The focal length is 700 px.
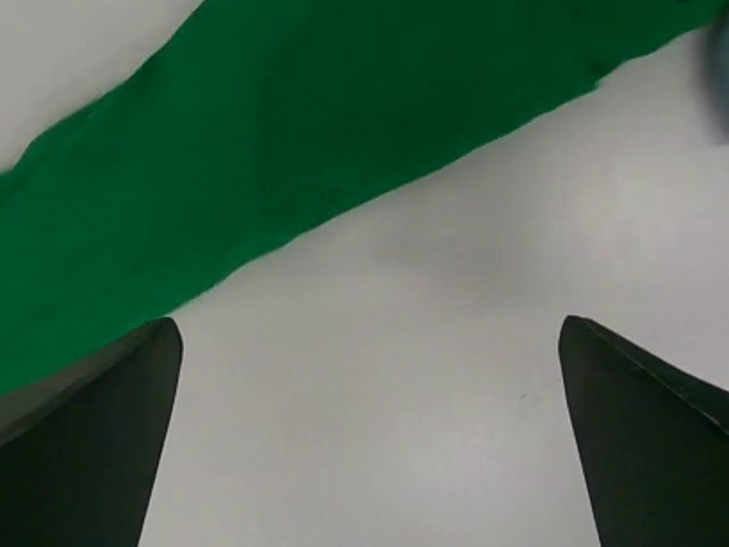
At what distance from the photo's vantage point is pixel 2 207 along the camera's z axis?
371 mm

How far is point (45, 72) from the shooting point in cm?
36.7

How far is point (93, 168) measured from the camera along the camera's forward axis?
0.350 meters

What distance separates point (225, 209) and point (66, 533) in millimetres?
260

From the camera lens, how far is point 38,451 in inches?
3.56

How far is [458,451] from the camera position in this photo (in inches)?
14.21

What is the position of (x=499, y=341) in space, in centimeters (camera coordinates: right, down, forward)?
(6.8, 3.4, 34.9)

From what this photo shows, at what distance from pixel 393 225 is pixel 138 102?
13.9 centimetres

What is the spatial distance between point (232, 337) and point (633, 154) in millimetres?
222

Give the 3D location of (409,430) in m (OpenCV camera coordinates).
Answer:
(0.023, 0.081, 0.363)

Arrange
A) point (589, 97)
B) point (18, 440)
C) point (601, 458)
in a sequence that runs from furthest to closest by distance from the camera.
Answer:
point (589, 97) → point (601, 458) → point (18, 440)

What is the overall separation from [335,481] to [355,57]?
0.218 metres

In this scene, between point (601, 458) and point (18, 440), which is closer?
point (18, 440)

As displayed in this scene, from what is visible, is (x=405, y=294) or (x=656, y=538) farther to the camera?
(x=405, y=294)

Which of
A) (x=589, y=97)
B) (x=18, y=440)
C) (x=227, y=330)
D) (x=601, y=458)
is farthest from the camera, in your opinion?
(x=227, y=330)

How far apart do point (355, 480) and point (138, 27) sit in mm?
262

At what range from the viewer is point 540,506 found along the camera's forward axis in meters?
0.358

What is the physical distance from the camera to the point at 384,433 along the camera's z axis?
366mm

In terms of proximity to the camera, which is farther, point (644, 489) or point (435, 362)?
point (435, 362)

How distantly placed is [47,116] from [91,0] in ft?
0.215

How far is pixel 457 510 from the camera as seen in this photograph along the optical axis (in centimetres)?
36.6

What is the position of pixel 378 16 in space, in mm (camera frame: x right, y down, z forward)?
(7, -117, 314)

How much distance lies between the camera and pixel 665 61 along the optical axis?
1.045 ft
